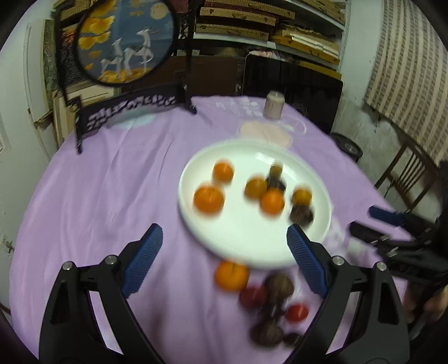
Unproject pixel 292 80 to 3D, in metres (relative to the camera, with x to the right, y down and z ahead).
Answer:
(0.527, -0.752, 1.083)

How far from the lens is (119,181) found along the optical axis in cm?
27.9

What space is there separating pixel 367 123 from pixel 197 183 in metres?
1.629

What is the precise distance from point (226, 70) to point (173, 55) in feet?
1.282

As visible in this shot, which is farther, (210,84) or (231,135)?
(210,84)

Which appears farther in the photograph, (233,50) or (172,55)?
(233,50)

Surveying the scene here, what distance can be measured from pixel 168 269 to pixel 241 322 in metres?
0.113

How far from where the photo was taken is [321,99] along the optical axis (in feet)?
4.010

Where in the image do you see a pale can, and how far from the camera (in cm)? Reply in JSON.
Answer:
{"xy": [274, 104], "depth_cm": 52.1}

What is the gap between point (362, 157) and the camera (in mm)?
1206

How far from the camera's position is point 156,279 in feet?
0.568

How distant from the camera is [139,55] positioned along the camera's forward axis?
0.344m

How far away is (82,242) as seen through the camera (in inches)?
7.16

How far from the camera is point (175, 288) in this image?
0.561 ft

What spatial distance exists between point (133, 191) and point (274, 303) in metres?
0.270

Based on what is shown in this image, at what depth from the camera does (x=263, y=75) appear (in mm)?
1041

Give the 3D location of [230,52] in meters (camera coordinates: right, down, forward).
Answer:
(0.050, -0.917, 1.019)

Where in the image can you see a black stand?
(126, 41)

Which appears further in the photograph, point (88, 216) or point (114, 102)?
point (114, 102)

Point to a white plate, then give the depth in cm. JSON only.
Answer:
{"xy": [246, 246], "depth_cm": 22.2}
